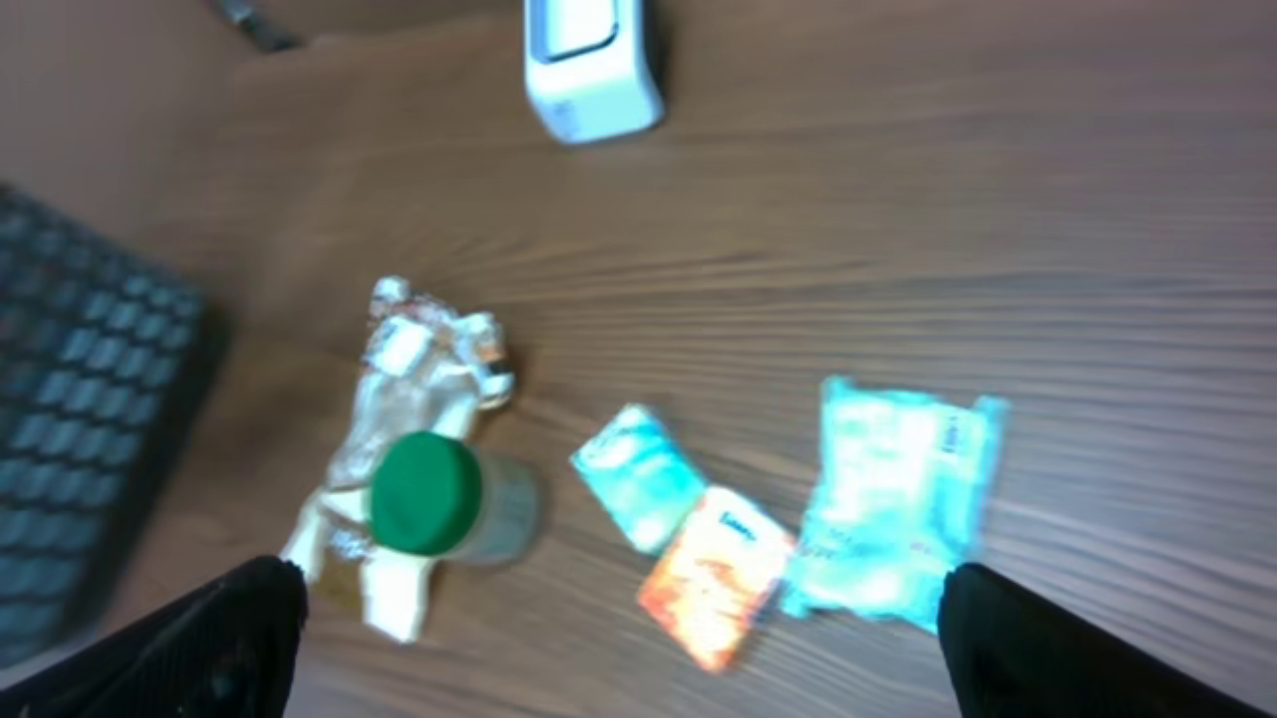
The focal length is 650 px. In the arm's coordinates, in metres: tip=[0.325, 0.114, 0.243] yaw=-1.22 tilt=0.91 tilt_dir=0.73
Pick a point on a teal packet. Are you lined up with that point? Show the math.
Teal packet: at (910, 447)
Where the gripper would land if it went straight down: (862, 618)
Error right in the picture ≈ 0.033 m
Error up in the picture ≈ 0.073 m
Picture right, in the arm's axes = (cos(yaw), sin(yaw)) = (cos(-1.22), sin(-1.22)) = (0.344, -0.939)
Picture up, in the arm's axes = (-sin(yaw), cos(yaw)) = (0.939, 0.344)
Move = error right · picture right + error up · picture up = 0.033 · (0.344, -0.939) + 0.073 · (0.939, 0.344) = (0.080, -0.006) m
New position = tip + move = (0.325, 0.114) + (0.080, -0.006) = (0.405, 0.108) m
Distance to move = √(0.080² + (-0.006)²) = 0.080 m
Lined up (within 0.02 m)? 0.080 ≥ 0.02, so no
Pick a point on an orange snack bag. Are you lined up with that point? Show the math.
Orange snack bag: at (707, 589)
Where the gripper would land if it went straight down: (862, 618)
Error right in the picture ≈ -0.068 m
Error up in the picture ≈ 0.013 m
Picture right, in the arm's axes = (cos(yaw), sin(yaw)) = (cos(-1.22), sin(-1.22)) = (0.344, -0.939)
Picture up, in the arm's axes = (-sin(yaw), cos(yaw)) = (0.939, 0.344)
Move = error right · picture right + error up · picture up = -0.068 · (0.344, -0.939) + 0.013 · (0.939, 0.344) = (-0.011, 0.068) m
New position = tip + move = (0.325, 0.114) + (-0.011, 0.068) = (0.314, 0.182) m
Distance to move = √((-0.011)² + 0.068²) = 0.069 m
Lined up (within 0.02 m)? 0.069 ≥ 0.02, so no
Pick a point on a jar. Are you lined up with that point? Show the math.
Jar: at (453, 491)
Where the gripper would land if it went straight down: (862, 618)
Error right in the picture ≈ -0.185 m
Error up in the picture ≈ 0.060 m
Picture right, in the arm's axes = (cos(yaw), sin(yaw)) = (cos(-1.22), sin(-1.22)) = (0.344, -0.939)
Picture up, in the arm's axes = (-sin(yaw), cos(yaw)) = (0.939, 0.344)
Move = error right · picture right + error up · picture up = -0.185 · (0.344, -0.939) + 0.060 · (0.939, 0.344) = (-0.007, 0.194) m
New position = tip + move = (0.325, 0.114) + (-0.007, 0.194) = (0.318, 0.308) m
Distance to move = √((-0.007)² + 0.194²) = 0.194 m
Lined up (within 0.02 m)? 0.194 ≥ 0.02, so no
